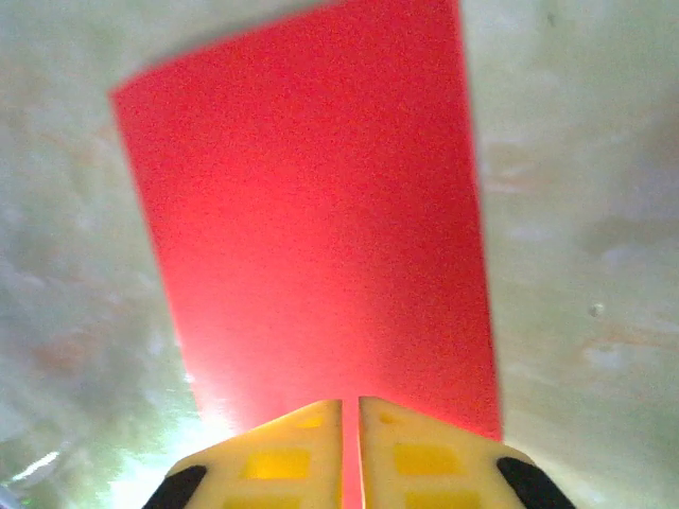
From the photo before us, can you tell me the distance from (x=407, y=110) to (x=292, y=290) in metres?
0.055

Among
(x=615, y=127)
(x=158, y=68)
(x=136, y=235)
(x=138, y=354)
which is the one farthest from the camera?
(x=138, y=354)

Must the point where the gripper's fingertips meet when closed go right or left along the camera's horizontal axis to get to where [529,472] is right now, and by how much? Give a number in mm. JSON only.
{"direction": "right", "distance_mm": 26}

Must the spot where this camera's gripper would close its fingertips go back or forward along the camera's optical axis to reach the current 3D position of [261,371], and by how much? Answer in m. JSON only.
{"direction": "forward", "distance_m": 0.035}

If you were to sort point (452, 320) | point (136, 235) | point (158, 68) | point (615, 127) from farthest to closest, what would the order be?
point (136, 235)
point (158, 68)
point (452, 320)
point (615, 127)

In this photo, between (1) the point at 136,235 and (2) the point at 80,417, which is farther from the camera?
(2) the point at 80,417

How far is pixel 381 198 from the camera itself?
92 mm

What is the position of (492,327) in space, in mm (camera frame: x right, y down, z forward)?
(32, 15, 88)

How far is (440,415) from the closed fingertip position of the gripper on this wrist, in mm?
24

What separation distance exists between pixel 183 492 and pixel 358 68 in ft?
0.271

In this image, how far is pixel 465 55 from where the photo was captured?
7.6cm

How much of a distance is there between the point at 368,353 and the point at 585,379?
0.158ft

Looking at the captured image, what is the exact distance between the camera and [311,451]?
69 millimetres

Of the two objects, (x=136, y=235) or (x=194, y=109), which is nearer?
(x=194, y=109)

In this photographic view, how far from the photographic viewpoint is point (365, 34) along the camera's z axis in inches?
3.31

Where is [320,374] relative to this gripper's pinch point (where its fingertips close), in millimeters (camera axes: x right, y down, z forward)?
(-8, -3, 23)

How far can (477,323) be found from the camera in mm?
89

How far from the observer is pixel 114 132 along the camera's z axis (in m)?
0.131

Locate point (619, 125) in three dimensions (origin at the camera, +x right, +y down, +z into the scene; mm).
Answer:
(46, -22, 68)

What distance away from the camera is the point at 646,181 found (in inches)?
2.68

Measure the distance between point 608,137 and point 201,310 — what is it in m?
0.118

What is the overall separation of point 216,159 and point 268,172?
1.8cm

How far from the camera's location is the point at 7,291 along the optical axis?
0.674 ft

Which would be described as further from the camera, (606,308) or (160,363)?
(160,363)

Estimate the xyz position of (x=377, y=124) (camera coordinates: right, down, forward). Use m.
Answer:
(0.007, -0.028, 0.088)

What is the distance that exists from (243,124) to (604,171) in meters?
0.081

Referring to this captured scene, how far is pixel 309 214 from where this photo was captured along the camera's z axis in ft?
0.338
